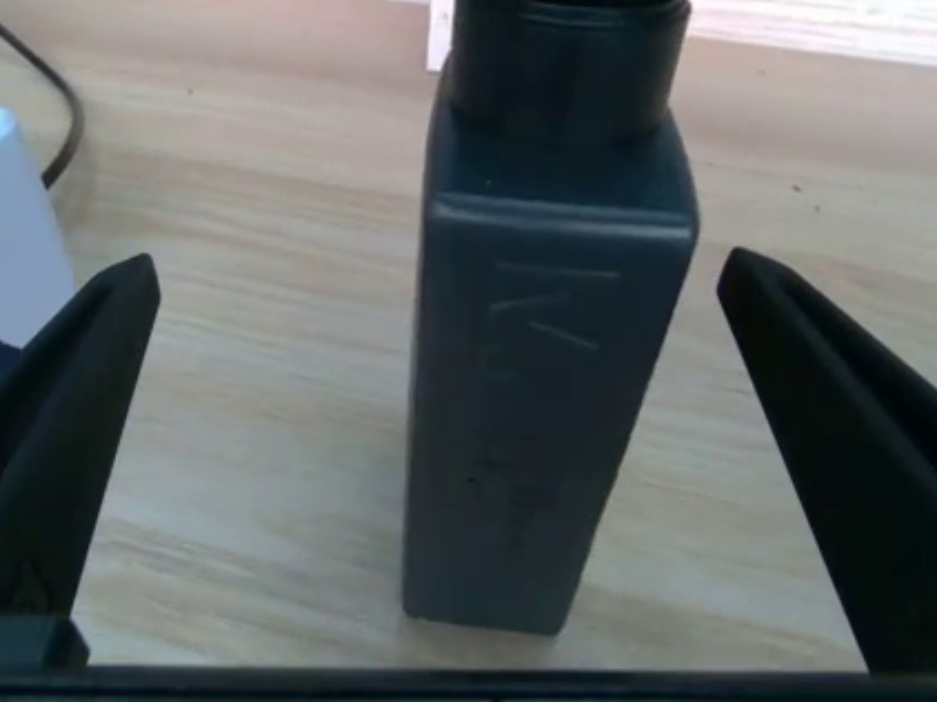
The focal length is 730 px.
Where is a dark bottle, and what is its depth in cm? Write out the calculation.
Location: (558, 185)
Opposite edges: (424, 255), (685, 272)
Size in pixels = sqrt((685 - 424)**2 + (272 - 255)**2) = 262 px
Real size ~ 3.4 cm
Distance from the camera = focal length * real size / size in pixels = 730 * 3.4 / 262 = 9.5 cm
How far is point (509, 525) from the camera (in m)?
0.134
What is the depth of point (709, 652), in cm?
16.0
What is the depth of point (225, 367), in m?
0.219
